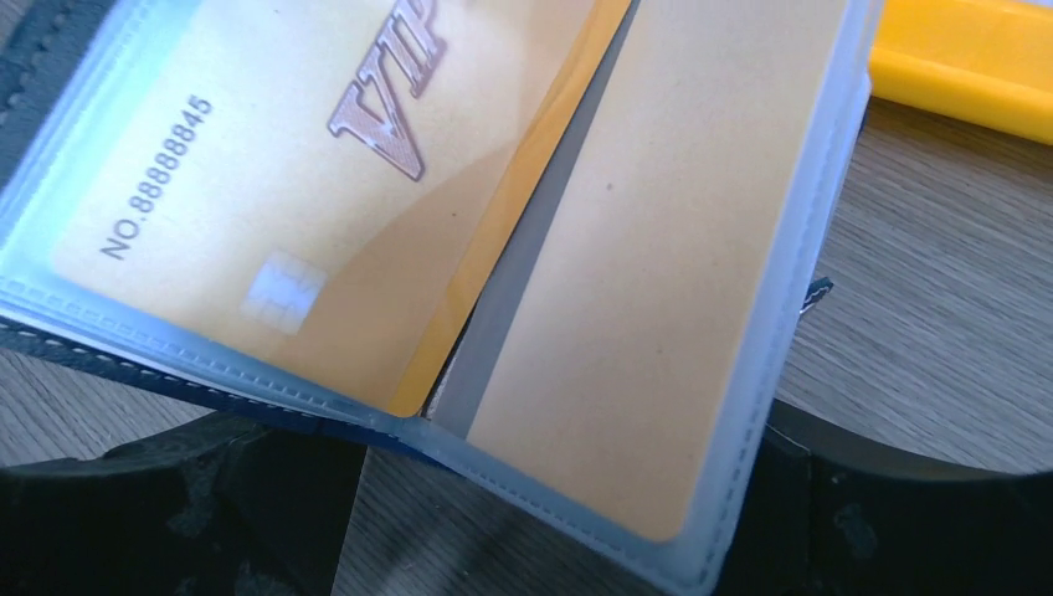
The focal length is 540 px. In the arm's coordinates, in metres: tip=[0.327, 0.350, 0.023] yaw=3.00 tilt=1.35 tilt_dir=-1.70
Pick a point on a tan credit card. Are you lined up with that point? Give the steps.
Tan credit card: pixel (308, 193)
Going straight down, the gripper lands at: (518, 360)
Error right in the image ~ -0.021 m
Error up in the image ~ -0.007 m (measured in the arm's xy plane; from this camera angle, the point appears above the landing spot)
Image right, in the arm's axes = (cos(yaw), sin(yaw)) = (cos(3.00), sin(3.00)) = (-0.990, 0.141)
Image up, in the arm's axes = (-sin(yaw), cos(yaw)) = (-0.141, -0.990)
Move = error right * image right + error up * image up = -0.021 * (-0.990, 0.141) + (-0.007) * (-0.141, -0.990) = (0.022, 0.004) m
Target = tip + move = (0.327, 0.350) + (0.022, 0.004) = (0.349, 0.354) m
Length of the move = sqrt(0.022**2 + 0.004**2) = 0.022 m
Lined up (within 0.02 m)? 0.022 >= 0.02, so no
